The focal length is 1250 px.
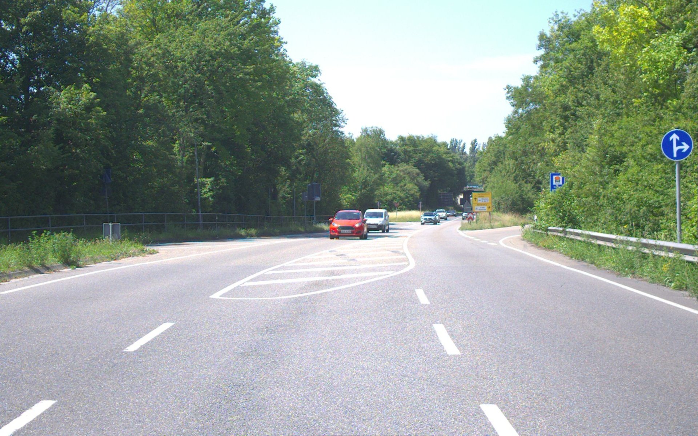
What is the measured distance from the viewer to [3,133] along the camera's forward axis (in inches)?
1917

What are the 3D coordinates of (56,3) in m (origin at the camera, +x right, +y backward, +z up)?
(-13.35, -57.29, 9.59)

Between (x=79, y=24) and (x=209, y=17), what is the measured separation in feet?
41.6

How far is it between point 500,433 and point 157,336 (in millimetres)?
6182

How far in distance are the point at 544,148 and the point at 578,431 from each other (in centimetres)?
5523

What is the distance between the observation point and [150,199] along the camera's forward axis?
2398 inches

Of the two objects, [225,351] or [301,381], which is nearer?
[301,381]

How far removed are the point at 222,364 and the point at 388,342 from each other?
98.6 inches

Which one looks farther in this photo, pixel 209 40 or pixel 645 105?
pixel 209 40

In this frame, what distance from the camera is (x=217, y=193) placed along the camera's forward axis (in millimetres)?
73964

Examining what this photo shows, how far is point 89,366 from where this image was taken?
11.0 metres

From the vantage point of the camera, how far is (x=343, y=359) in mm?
11648

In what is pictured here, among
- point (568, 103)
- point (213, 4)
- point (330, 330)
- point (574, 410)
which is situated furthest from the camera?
point (213, 4)

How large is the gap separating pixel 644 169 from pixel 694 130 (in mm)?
6648

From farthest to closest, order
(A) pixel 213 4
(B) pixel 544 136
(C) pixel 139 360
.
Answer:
(A) pixel 213 4 > (B) pixel 544 136 > (C) pixel 139 360

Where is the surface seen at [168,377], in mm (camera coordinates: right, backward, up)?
(-1492, -10414, -1362)

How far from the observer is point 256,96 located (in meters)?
76.1

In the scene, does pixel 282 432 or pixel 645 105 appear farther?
pixel 645 105

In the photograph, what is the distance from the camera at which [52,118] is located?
53453mm

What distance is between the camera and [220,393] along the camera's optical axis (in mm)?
9570

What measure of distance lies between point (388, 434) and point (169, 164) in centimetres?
5696

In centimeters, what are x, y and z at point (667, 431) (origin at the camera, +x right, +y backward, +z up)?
(211, -819, -142)

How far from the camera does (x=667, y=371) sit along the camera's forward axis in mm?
11002
